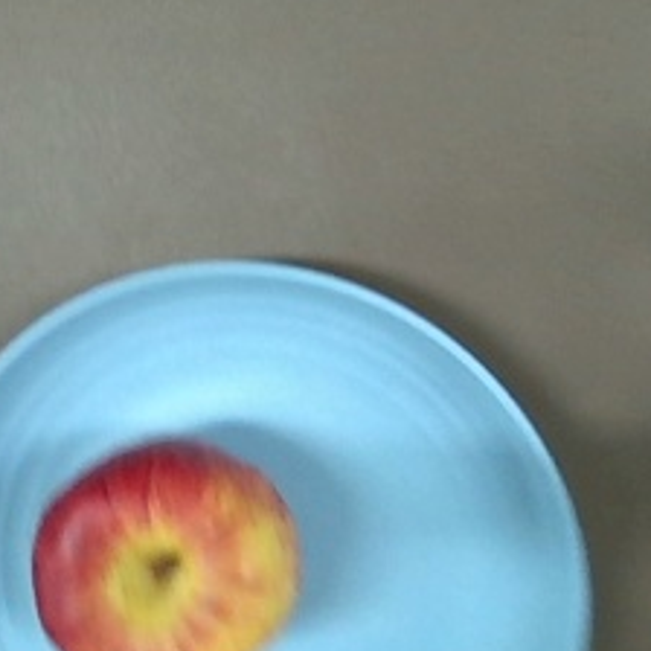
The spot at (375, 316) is 2.2 centimeters above the work surface.
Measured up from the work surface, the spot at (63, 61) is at 0.0 centimeters.
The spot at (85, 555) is 6.5 centimeters above the work surface.
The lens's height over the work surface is 33.5 centimeters.
